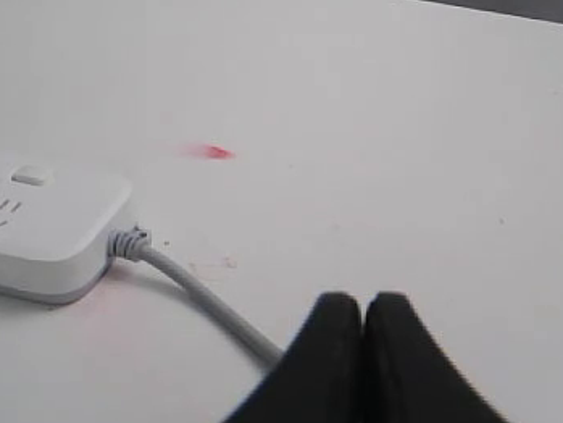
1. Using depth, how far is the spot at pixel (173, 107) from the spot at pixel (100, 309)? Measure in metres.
0.184 m
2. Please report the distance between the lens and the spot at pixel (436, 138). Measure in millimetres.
501 mm
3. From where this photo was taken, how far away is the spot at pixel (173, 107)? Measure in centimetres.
52.2 cm
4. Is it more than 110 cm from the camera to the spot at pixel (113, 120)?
No
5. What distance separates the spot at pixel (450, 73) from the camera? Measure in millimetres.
572 mm
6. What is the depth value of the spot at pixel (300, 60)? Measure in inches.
22.9 in
